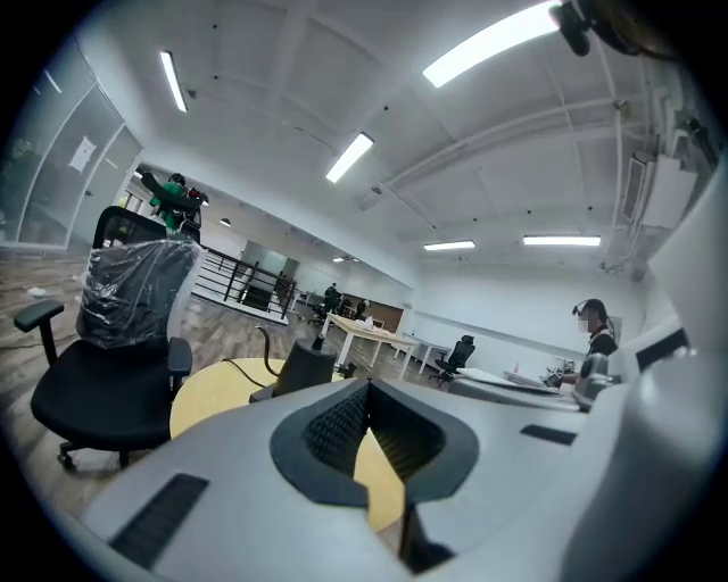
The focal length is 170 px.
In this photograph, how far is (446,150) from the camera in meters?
1.953

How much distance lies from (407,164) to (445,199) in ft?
3.320

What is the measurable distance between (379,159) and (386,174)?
357 mm

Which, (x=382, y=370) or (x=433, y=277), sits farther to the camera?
(x=433, y=277)

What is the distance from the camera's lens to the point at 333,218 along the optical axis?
4.038 m

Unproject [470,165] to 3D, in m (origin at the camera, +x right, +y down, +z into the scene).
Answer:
(1.595, -1.975, 2.055)

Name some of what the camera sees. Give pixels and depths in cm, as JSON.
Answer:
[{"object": "kettle", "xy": [305, 367], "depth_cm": 34.2}]

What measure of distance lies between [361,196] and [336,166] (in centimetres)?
180.5

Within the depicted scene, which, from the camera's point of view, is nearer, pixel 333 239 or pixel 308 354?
pixel 308 354

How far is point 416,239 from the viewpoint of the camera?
4.670 m

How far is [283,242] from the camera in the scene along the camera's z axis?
16.648ft

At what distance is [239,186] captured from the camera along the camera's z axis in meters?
2.832

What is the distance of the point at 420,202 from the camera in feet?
11.146

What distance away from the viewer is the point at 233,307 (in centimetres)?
303.8

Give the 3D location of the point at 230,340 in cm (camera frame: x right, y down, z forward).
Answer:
(-180.0, 63.1, 186.8)

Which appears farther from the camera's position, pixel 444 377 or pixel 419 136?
pixel 444 377

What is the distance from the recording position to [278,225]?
16.092 feet

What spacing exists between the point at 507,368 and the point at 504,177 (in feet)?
12.033
